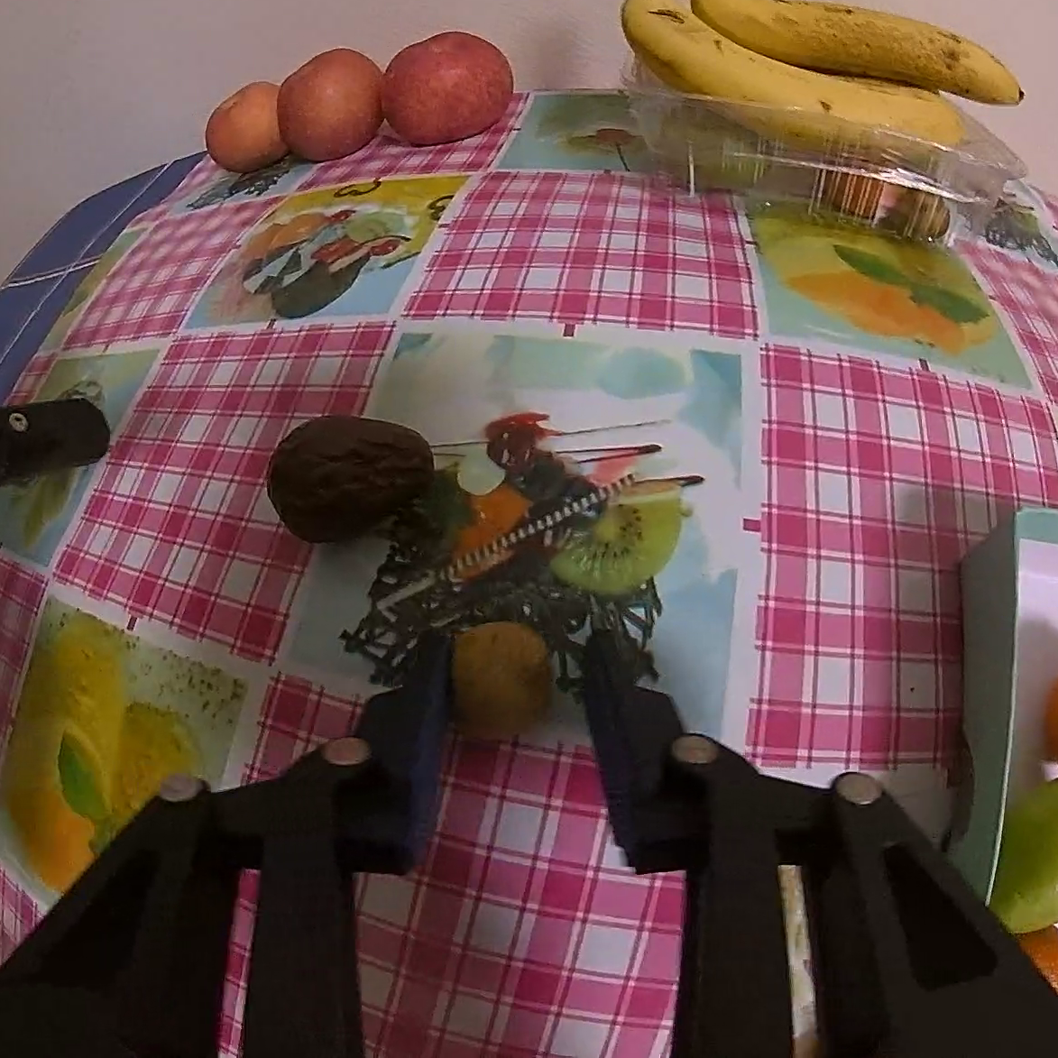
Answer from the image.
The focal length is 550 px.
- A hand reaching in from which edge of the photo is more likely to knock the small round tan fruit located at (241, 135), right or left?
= left
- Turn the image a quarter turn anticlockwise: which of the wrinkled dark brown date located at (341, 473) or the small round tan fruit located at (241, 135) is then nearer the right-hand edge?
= the wrinkled dark brown date
